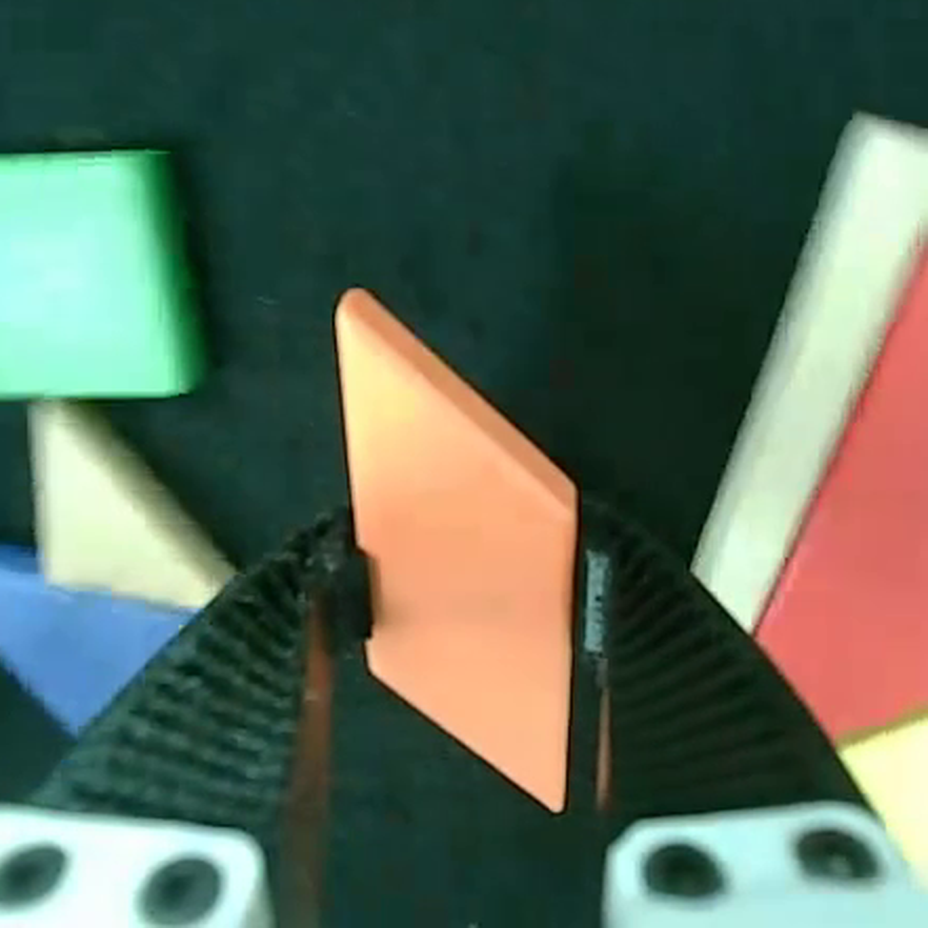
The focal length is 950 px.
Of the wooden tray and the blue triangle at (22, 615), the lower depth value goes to the wooden tray.
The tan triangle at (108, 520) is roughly 0.037 meters across.
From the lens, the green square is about 0.147 meters away.
